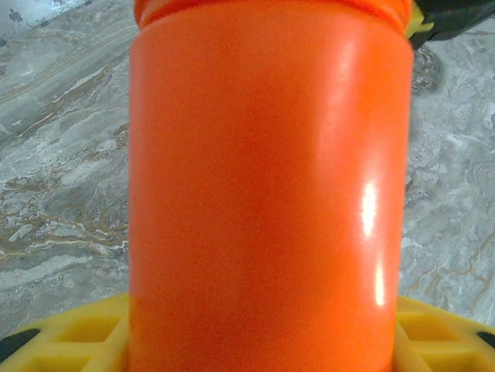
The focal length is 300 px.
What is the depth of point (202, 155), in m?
0.05
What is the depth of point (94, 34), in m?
0.35
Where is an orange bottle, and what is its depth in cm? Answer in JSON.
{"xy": [271, 105], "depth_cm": 4.6}
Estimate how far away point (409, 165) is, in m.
0.28
